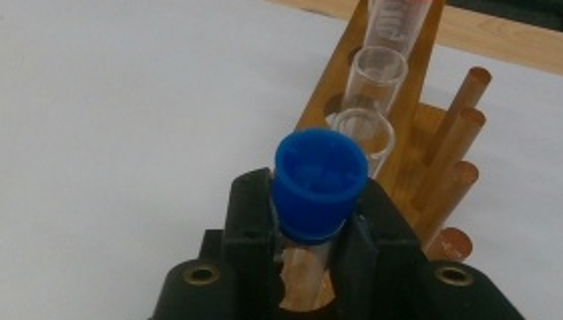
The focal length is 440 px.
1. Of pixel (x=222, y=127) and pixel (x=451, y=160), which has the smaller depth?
pixel (x=451, y=160)
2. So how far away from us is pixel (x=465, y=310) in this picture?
approximately 6.2 cm
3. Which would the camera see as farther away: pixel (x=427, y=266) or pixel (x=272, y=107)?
pixel (x=272, y=107)
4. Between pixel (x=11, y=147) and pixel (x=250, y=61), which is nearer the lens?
pixel (x=11, y=147)
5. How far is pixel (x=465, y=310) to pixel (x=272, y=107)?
approximately 22.0 cm
